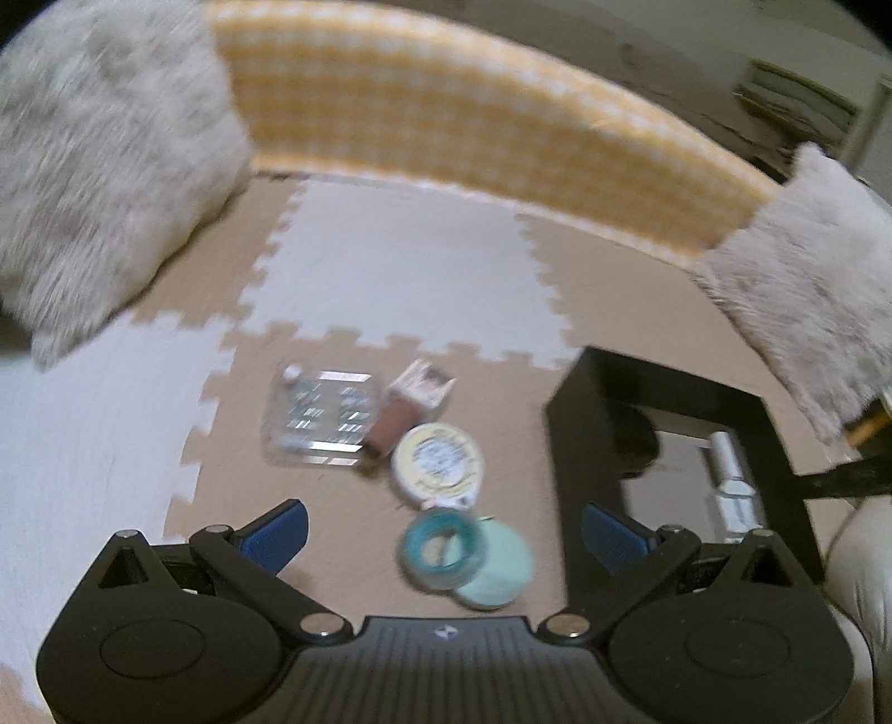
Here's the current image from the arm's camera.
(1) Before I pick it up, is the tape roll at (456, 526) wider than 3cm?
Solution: Yes
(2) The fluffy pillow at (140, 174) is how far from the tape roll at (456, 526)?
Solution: 33.8cm
